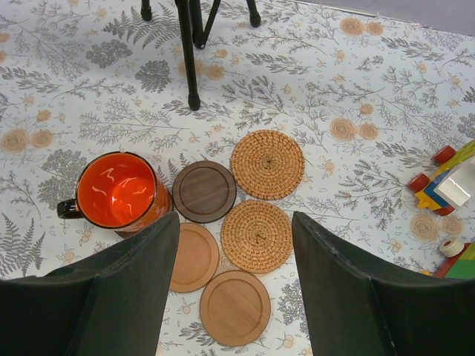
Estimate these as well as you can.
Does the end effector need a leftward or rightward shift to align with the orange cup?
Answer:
Left.
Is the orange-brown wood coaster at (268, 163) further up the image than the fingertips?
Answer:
Yes.
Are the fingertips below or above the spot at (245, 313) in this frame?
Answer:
Above.
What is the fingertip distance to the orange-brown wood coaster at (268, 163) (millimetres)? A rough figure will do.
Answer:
Approx. 282 millimetres.
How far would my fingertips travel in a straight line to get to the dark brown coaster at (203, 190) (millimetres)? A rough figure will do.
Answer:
Approx. 264 millimetres.
